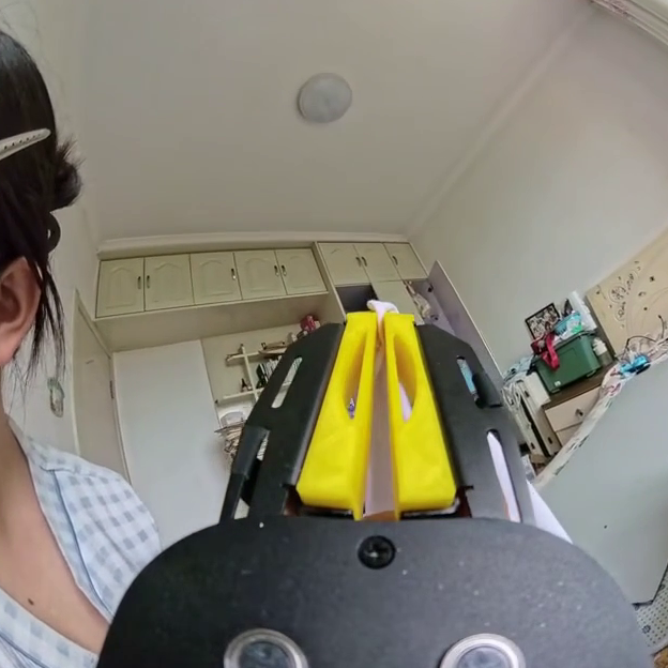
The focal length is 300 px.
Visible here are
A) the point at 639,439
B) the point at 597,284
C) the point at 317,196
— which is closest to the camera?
the point at 639,439

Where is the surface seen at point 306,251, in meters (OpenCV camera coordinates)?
(-0.402, -1.170, 4.209)

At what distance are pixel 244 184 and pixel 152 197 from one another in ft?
3.390

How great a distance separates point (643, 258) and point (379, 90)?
3276 millimetres

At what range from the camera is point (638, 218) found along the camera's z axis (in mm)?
1910

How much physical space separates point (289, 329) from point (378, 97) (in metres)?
3.222

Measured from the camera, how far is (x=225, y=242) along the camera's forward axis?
3.574m

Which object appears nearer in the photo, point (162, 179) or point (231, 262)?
point (162, 179)

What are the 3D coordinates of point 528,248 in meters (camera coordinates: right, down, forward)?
(2.435, -1.078, 3.210)

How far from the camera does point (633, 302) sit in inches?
80.80

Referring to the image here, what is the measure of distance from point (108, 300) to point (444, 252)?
4.650 m

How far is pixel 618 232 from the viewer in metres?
2.148

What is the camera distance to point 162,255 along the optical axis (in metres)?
3.303

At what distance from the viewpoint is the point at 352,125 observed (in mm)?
2864

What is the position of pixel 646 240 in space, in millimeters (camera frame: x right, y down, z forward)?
(3089, -931, 1877)

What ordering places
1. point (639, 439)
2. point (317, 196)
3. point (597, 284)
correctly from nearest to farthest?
point (639, 439) < point (597, 284) < point (317, 196)

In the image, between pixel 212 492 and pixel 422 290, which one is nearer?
pixel 212 492

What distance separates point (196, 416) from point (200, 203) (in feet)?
8.383

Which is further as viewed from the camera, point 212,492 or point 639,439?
point 212,492

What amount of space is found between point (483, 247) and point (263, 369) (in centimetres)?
345.8

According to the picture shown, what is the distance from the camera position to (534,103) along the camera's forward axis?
2598 mm

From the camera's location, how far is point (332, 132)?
286.8 cm

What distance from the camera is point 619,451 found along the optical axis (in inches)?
30.05
